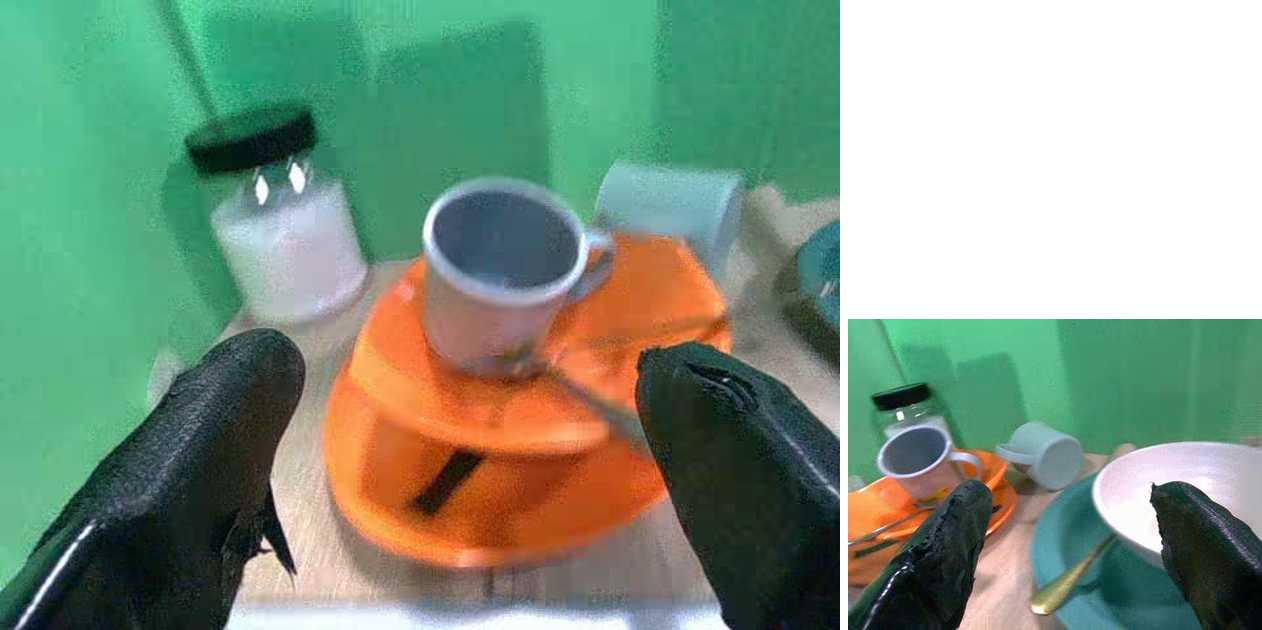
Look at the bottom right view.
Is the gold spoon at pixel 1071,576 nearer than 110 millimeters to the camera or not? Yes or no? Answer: no
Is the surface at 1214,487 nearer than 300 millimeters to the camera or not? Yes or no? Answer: yes
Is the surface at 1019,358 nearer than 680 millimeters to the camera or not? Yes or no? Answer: yes
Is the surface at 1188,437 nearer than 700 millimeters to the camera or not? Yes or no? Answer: yes
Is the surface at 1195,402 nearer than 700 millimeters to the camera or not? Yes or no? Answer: yes
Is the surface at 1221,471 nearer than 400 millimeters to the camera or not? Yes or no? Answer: yes
